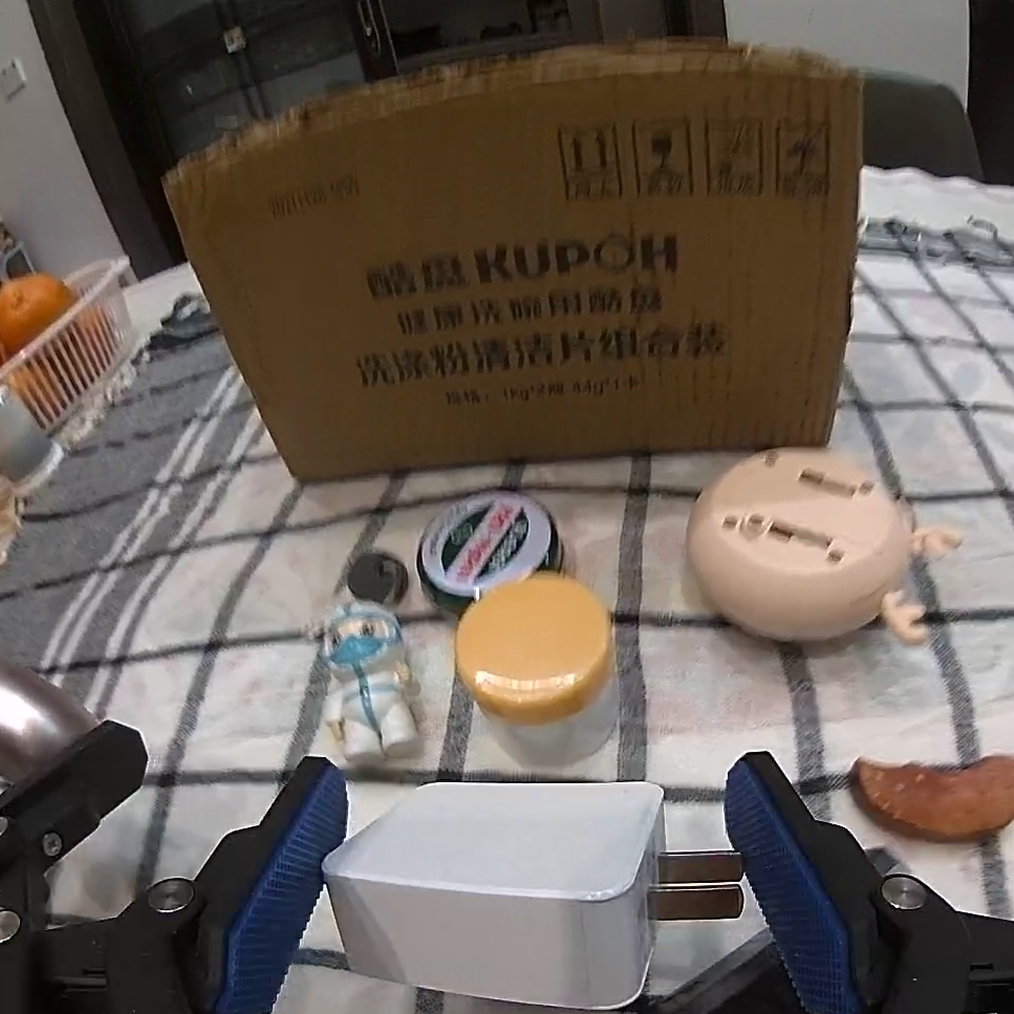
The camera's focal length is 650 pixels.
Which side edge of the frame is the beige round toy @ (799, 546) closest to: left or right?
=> Right
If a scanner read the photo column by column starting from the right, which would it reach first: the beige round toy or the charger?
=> The beige round toy
